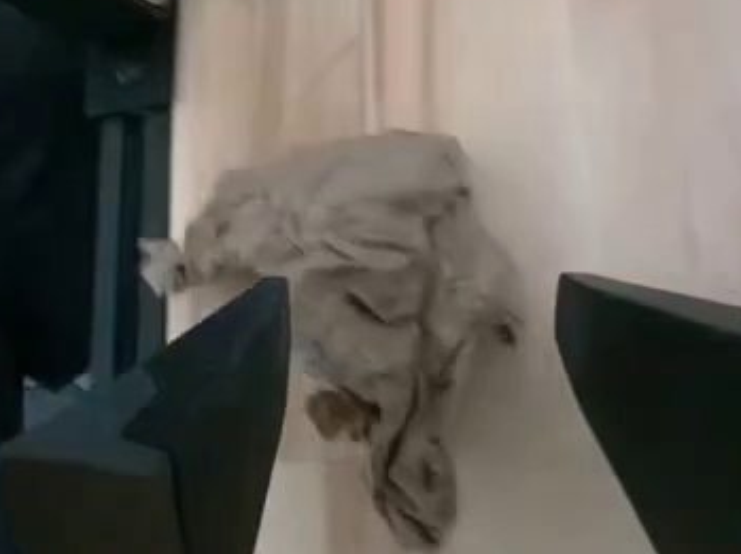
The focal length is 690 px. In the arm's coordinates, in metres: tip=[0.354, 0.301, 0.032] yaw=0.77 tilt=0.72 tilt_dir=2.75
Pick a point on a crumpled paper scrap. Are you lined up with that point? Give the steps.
Crumpled paper scrap: at (366, 296)
Spot straight below the gripper: (439, 307)
Error right in the image ≈ -0.011 m
Error up in the image ≈ 0.001 m
Image right, in the arm's axes = (cos(yaw), sin(yaw)) = (cos(0.77), sin(0.77)) = (0.718, 0.696)
Image up, in the arm's axes = (-sin(yaw), cos(yaw)) = (-0.696, 0.718)
Move = error right × image right + error up × image up = -0.011 × (0.718, 0.696) + 0.001 × (-0.696, 0.718) = (-0.009, -0.007) m
New position = tip + move = (0.354, 0.301) + (-0.009, -0.007) = (0.345, 0.294) m
Length of the move = √((-0.009)² + (-0.007)²) = 0.011 m
Lined up (within 0.02 m)? 0.011 < 0.02, so yes
